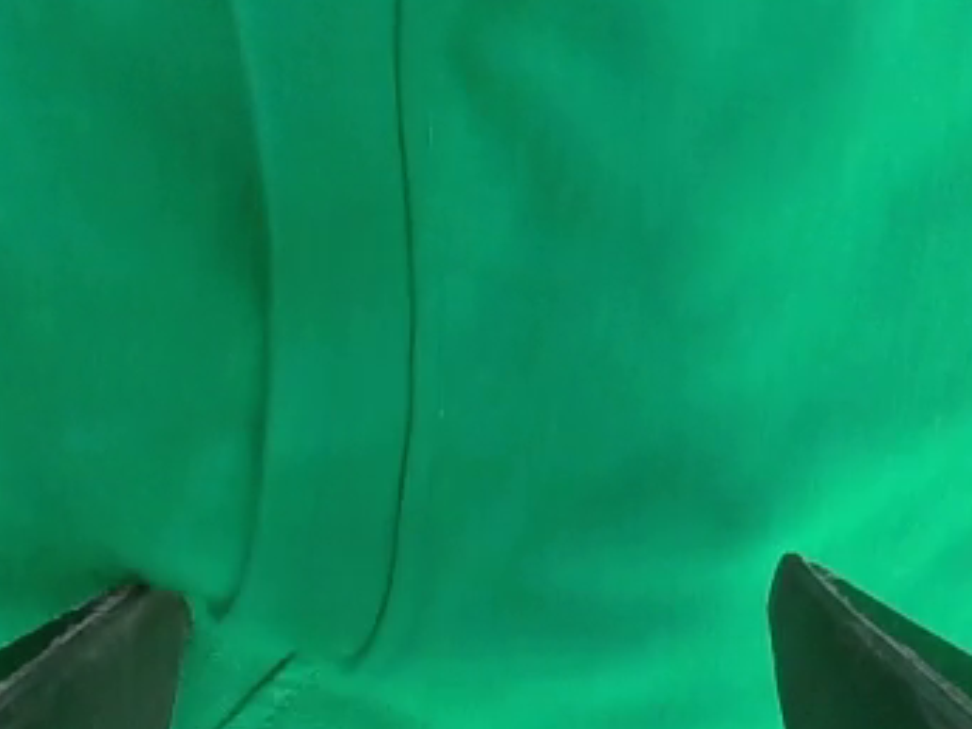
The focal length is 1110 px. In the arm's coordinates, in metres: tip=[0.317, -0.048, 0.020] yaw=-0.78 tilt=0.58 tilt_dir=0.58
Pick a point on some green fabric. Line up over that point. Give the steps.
Green fabric: pixel (430, 221)
Spot straight below the gripper: (467, 590)
Error right in the image ≈ -0.004 m
Error up in the image ≈ 0.050 m
Image right, in the arm's axes = (cos(yaw), sin(yaw)) = (cos(-0.78), sin(-0.78)) = (0.711, -0.703)
Image up, in the arm's axes = (-sin(yaw), cos(yaw)) = (0.703, 0.711)
Move = error right * image right + error up * image up = -0.004 * (0.711, -0.703) + 0.050 * (0.703, 0.711) = (0.032, 0.038) m
Target = tip + move = (0.317, -0.048) + (0.032, 0.038) = (0.349, -0.010) m
Distance to move = sqrt(0.032^2 + 0.038^2) = 0.050 m
Lined up before the move (within 0.02 m)? 0.050 >= 0.02, so no
